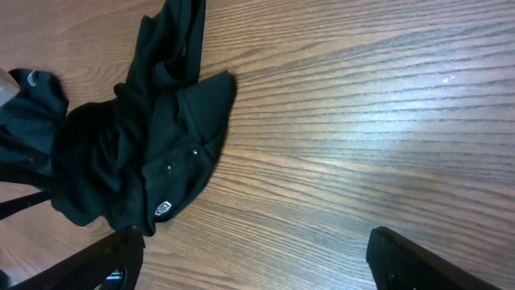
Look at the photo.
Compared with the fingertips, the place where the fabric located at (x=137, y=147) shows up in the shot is higher.
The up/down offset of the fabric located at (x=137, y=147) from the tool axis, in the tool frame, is 3.1 in down.
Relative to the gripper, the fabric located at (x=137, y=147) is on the left.
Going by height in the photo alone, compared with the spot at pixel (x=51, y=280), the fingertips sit higher.
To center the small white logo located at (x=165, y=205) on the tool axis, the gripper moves 4.9 in left and 6.0 in down.
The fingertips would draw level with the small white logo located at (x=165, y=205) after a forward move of 8.4 in.
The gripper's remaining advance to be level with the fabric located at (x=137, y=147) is 9.5 in.
